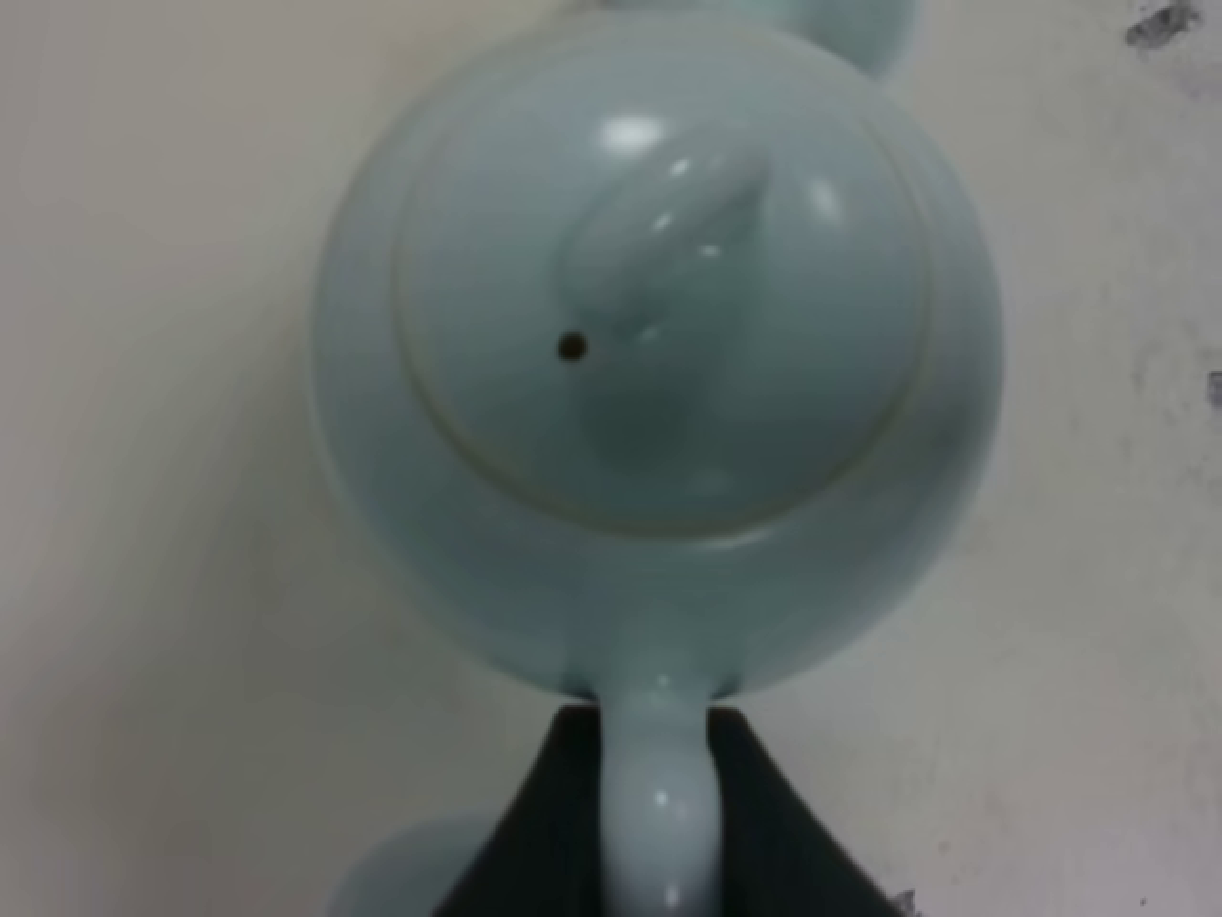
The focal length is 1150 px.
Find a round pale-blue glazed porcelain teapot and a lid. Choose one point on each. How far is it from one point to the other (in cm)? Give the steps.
Round pale-blue glazed porcelain teapot: pixel (728, 421), depth ≈ 22.6 cm
Lid: pixel (760, 262), depth ≈ 22.8 cm
Gap across the image ≈ 3.2 cm
Depth gap = 22.8 - 22.6 = 0.2 cm
Total distance = sqrt(gap across the image^2 + depth gap^2) = sqrt(3.2^2 + 0.2^2) = 3.2 cm
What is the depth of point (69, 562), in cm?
27.6
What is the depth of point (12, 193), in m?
0.292
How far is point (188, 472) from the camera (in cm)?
27.0
